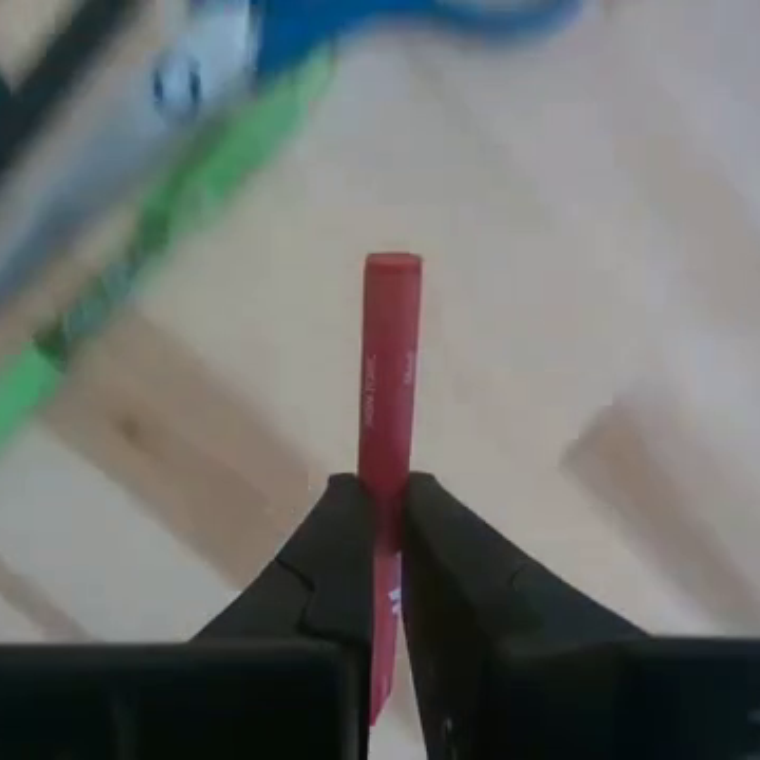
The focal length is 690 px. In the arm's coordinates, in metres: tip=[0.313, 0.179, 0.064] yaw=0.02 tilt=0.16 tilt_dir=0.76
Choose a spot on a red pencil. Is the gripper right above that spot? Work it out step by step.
Red pencil: at (387, 402)
Where the gripper would land: (315, 382)
Gap right in the picture ≈ -0.001 m
Gap up in the picture ≈ 0.018 m (as if seen from straight overhead; perspective puts the point's pixel below the landing spot)
Picture right, in the arm's axes = (cos(yaw), sin(yaw)) = (cos(0.02), sin(0.02)) = (1.000, 0.020)
Picture up, in the arm's axes = (-sin(yaw), cos(yaw)) = (-0.020, 1.000)
Move = gap right × picture right + gap up × picture up = -0.001 × (1.000, 0.020) + 0.018 × (-0.020, 1.000) = (-0.001, 0.018) m
Target = tip + move = (0.313, 0.179) + (-0.001, 0.018) = (0.312, 0.197) m
Distance to move = √((-0.001)² + 0.018²) = 0.018 m
Lined up (within 0.02 m)? 0.018 < 0.02, so yes
